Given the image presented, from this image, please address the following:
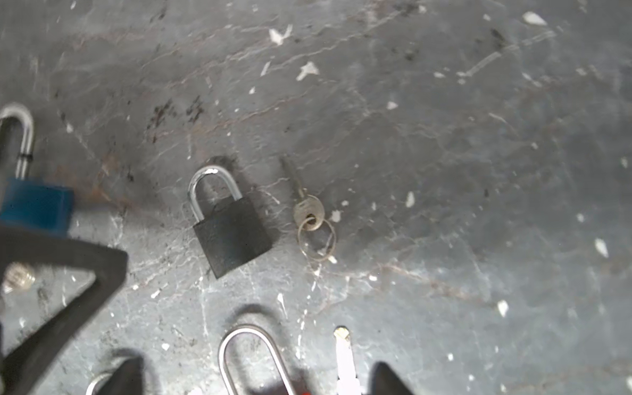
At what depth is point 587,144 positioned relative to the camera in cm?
19.2

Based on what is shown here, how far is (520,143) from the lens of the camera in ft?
0.626

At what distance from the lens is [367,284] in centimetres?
18.8

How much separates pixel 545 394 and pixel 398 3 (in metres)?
0.188

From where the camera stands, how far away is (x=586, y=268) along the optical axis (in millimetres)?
191

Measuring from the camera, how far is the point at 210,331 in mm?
185

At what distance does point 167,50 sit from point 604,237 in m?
0.233

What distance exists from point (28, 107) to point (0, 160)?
0.033 meters

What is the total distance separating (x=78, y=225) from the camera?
18.4 centimetres

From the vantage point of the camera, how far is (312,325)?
18.6cm

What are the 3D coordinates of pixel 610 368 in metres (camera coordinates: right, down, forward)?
(0.128, 0.070, 0.190)

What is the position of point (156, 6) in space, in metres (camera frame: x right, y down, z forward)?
(-0.091, -0.102, 0.186)

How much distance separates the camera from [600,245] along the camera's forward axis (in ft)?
0.627

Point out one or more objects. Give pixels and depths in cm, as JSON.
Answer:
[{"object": "small black padlock", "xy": [229, 229], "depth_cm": 17.5}]

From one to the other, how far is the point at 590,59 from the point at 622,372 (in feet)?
0.441
